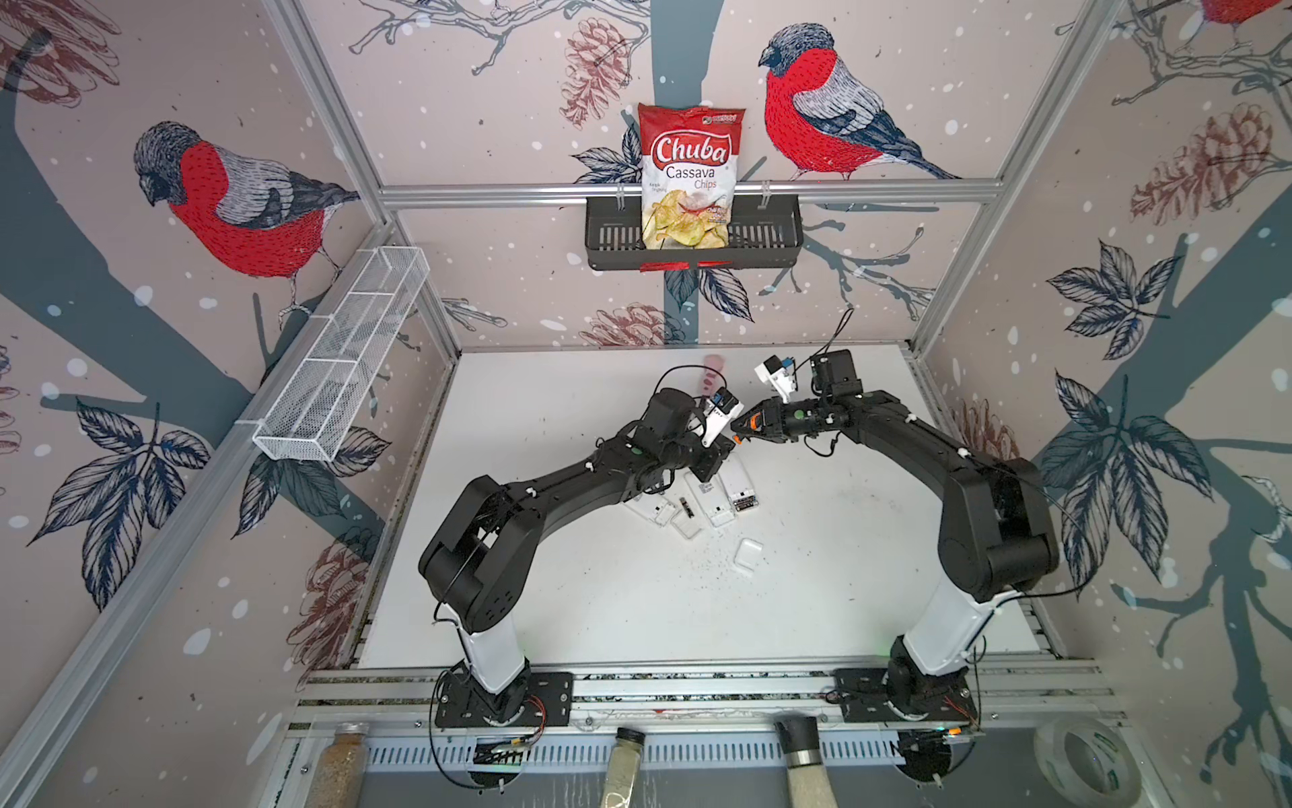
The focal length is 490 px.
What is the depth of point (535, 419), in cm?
110.0
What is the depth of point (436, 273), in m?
1.10
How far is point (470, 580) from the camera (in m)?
0.47
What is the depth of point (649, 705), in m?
0.75
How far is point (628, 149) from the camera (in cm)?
92.2
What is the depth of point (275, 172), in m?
0.73
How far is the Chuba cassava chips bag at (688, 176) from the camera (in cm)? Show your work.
Opposite edges: (641, 175), (736, 178)
Actual size ~ 16.9 cm
Apparent size = sqrt((736 - 641)**2 + (178 - 175)**2) = 95 px
Depth = focal length * actual size / apparent size = 490 * 16.9 / 95 = 87.2 cm
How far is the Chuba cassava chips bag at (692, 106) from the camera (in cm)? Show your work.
Opposite edges: (639, 102), (745, 111)
Actual size ~ 18.3 cm
Apparent size = sqrt((745 - 639)**2 + (111 - 102)**2) = 106 px
Depth = focal length * actual size / apparent size = 490 * 18.3 / 106 = 84.6 cm
